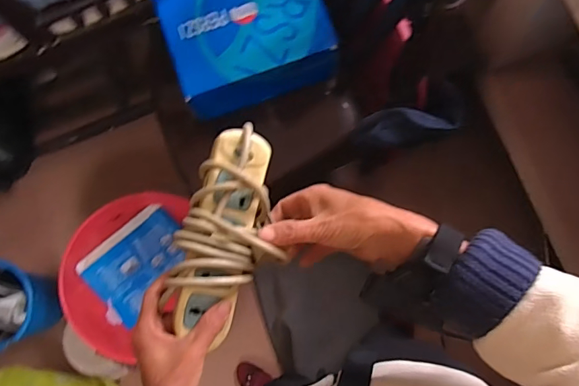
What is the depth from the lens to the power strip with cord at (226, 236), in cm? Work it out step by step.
Edge pixels: (258, 133), (181, 335)
Physical span parallel to the image plane ≈ 20.3 cm
Span in the image = √((258 - 181)² + (335 - 133)²) = 216 px
Focal length ≈ 450 px
Depth = focal length × physical span / span in the image = 450 × 20.3 / 216 = 42.3 cm
